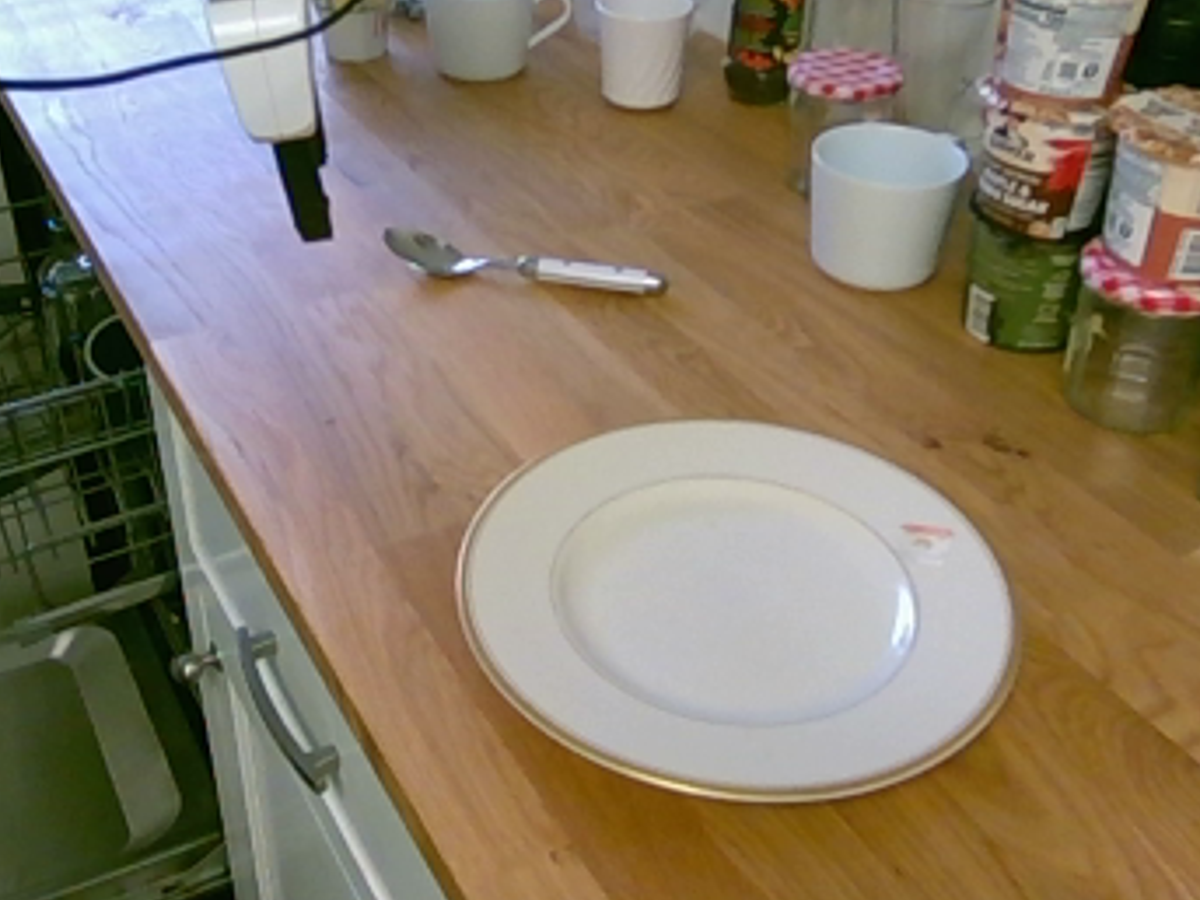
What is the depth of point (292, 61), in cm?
67.5
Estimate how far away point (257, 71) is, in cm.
67.6
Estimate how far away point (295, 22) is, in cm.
66.7
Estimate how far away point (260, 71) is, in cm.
67.6
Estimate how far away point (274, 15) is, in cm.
66.6
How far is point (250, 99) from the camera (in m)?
0.68
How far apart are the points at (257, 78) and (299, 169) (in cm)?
8.9
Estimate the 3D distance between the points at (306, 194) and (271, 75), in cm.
10.8
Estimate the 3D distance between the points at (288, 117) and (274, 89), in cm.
1.7
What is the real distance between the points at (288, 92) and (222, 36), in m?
0.04
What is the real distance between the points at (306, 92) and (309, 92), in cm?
0.2
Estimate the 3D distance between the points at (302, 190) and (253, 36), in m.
0.12
